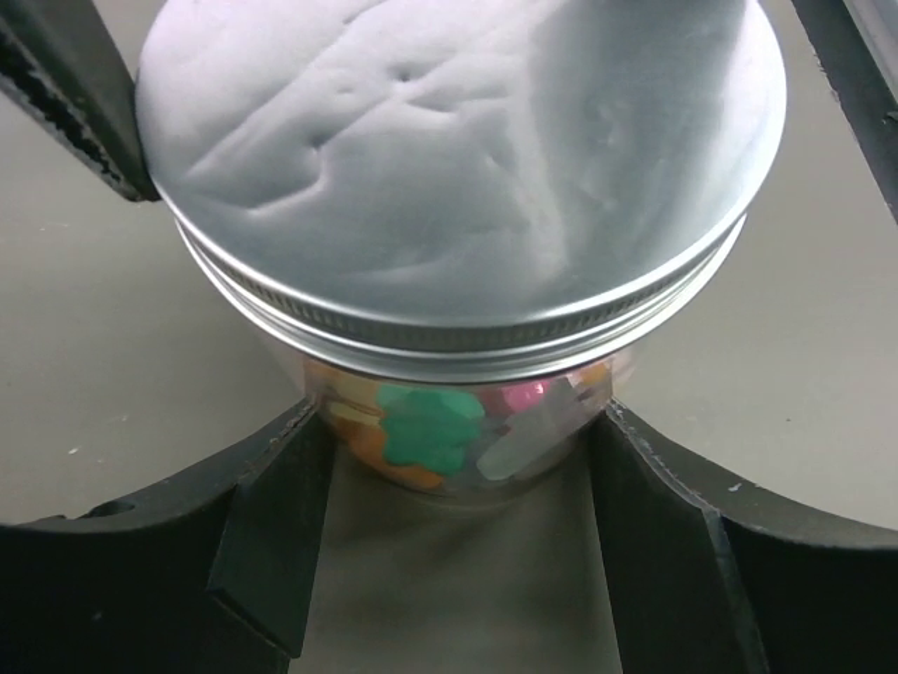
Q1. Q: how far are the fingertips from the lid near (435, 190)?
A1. 96 mm.

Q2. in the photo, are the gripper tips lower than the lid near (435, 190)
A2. Yes.

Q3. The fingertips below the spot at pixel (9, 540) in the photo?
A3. No.

